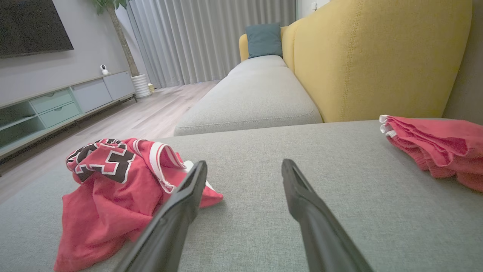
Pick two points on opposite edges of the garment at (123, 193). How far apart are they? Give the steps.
Physical size: about 14.9 cm
Opposite edges: (117, 250), (130, 138)
Size in the image = sqrt((130 - 117)^2 + (250 - 138)^2) = 113 px
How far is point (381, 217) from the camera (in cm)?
20.1
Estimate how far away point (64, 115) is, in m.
1.892
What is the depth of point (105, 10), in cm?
281.2
